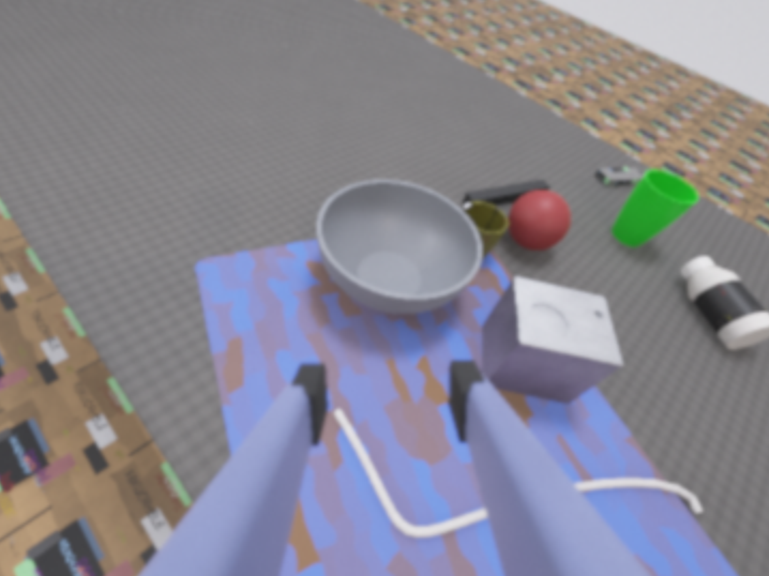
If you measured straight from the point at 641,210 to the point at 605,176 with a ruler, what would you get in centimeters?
13.9

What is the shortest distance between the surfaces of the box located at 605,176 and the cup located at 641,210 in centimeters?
8.0

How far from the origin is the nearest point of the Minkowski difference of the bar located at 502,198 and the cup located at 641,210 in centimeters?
9.0

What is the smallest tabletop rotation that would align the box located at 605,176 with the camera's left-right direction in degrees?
15

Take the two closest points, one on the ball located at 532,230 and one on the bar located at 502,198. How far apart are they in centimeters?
3.5

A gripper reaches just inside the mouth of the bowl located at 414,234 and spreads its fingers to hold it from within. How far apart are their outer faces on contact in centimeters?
13.9

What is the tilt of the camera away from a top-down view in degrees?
40

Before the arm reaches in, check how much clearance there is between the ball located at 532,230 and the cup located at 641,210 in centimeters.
9.5

